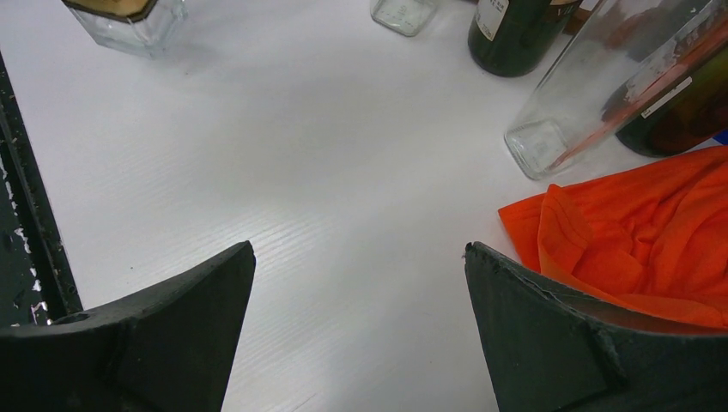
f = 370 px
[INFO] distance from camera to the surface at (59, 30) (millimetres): 358
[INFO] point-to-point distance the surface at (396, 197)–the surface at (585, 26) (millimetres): 169
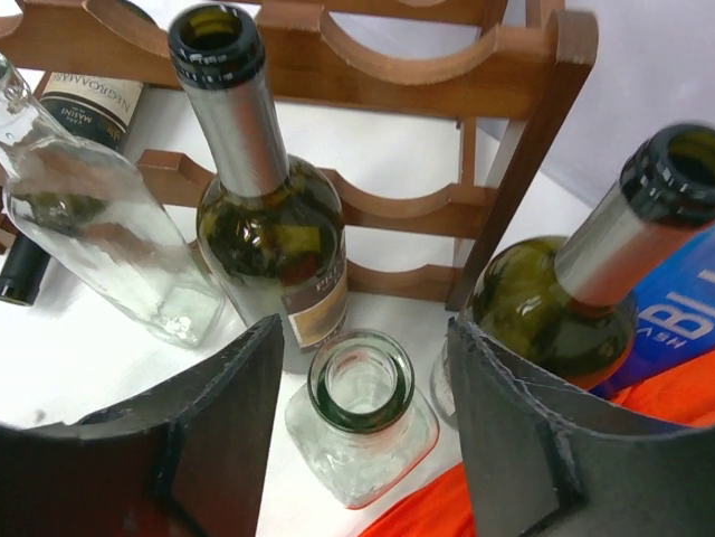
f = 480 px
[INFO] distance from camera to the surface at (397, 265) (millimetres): 434
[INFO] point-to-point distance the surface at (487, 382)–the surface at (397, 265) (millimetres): 340
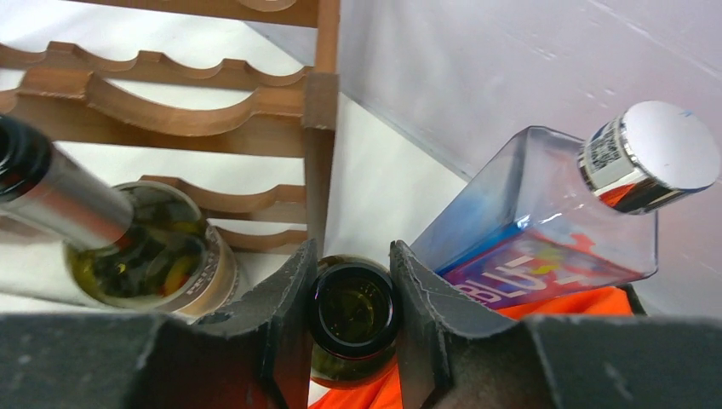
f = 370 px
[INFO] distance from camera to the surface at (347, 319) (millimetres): 118
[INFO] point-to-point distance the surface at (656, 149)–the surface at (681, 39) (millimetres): 190
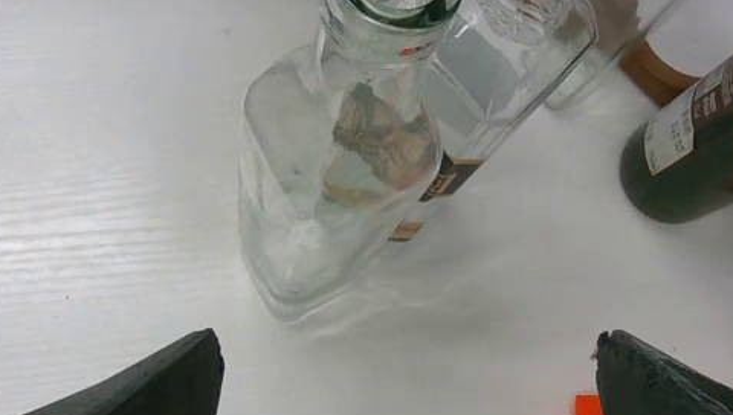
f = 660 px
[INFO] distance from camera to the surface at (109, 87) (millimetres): 396
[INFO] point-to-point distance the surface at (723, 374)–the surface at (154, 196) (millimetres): 370
